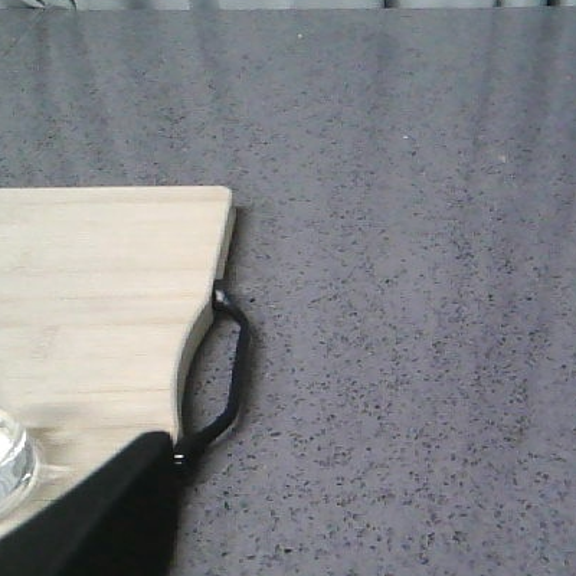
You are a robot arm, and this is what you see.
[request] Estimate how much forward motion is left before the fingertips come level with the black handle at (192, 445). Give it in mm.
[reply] 153 mm
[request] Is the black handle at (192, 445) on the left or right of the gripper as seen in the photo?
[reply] left
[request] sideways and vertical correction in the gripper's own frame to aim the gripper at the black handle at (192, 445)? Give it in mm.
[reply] left: 82 mm, down: 94 mm
